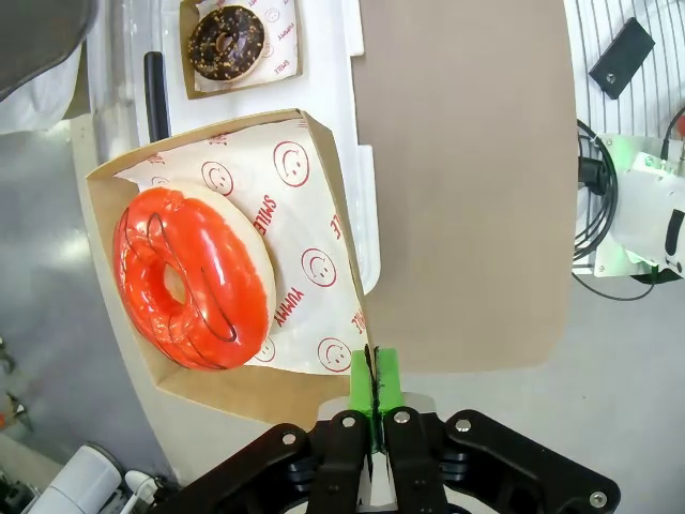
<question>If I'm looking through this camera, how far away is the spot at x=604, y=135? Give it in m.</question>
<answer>It's about 0.49 m away.</answer>
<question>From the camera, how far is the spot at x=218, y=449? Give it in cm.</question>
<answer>Depth: 190 cm.</answer>
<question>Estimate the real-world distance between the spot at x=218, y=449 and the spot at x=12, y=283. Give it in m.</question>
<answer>Looks like 1.67 m.</answer>
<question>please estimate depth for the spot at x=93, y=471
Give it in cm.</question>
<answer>About 203 cm from the camera.</answer>
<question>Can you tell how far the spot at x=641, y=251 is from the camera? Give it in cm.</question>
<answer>Approximately 46 cm.</answer>
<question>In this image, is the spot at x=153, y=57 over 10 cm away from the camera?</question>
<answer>yep</answer>
